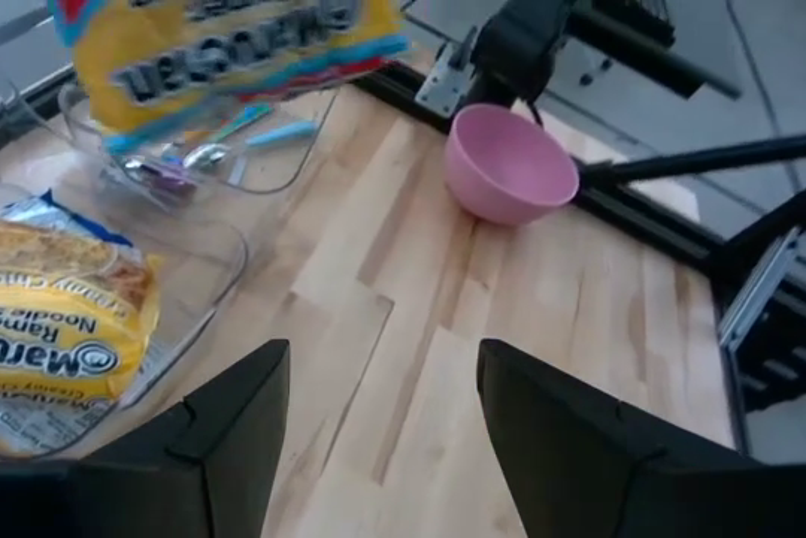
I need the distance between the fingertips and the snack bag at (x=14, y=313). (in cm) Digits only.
21.5
